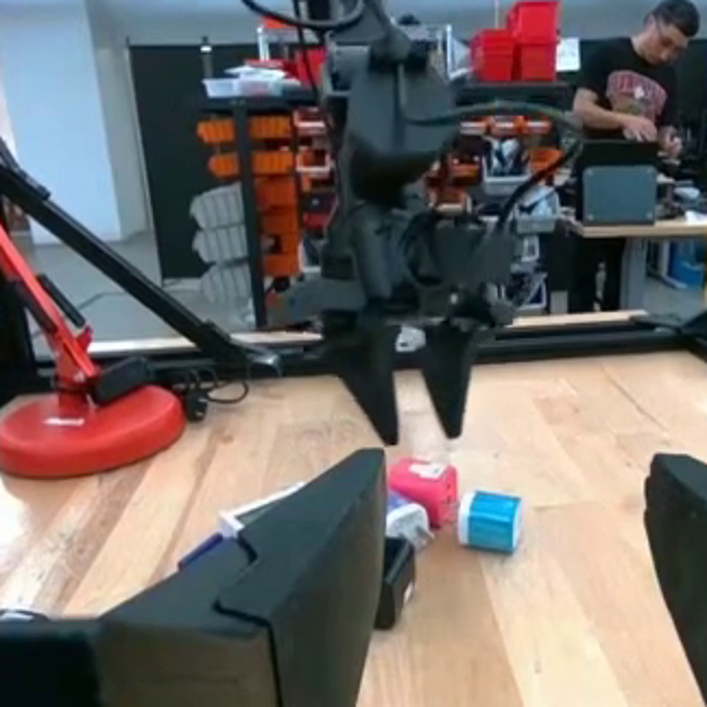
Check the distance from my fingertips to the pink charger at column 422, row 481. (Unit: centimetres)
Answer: 34.3
